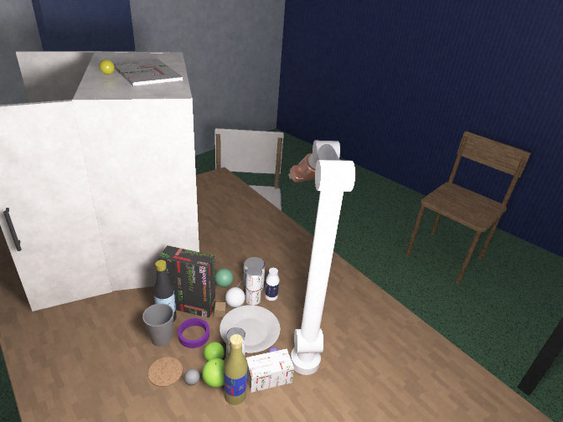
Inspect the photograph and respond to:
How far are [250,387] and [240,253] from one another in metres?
0.589

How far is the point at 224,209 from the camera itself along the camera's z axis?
1.885 meters

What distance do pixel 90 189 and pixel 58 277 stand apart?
1.068ft

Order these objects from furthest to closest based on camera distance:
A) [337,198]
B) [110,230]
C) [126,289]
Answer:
[126,289] → [110,230] → [337,198]

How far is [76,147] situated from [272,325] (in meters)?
0.779

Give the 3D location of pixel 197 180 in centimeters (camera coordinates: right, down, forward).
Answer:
(-42.1, -15.2, 208.4)

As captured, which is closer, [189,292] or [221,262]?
[189,292]

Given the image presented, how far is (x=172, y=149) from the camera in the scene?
119.3cm

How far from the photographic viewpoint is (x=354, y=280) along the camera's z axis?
5.113 feet

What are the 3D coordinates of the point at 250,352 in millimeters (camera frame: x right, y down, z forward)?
(-91, 418, 1235)

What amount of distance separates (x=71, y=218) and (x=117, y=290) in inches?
13.06

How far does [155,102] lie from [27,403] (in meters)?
0.853

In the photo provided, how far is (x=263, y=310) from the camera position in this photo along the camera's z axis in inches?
54.25

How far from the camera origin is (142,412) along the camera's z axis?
1.082 m

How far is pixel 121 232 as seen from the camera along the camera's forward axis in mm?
1304

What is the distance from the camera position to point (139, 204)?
1.266 meters

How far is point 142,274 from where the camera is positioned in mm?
1417

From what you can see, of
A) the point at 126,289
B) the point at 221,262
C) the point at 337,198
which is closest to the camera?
the point at 337,198

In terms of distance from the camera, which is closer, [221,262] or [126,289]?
[126,289]

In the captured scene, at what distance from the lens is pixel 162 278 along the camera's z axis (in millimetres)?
1233

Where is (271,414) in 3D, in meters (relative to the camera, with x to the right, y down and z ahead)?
(-0.028, 0.539, 1.103)

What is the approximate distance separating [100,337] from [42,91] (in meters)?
0.877
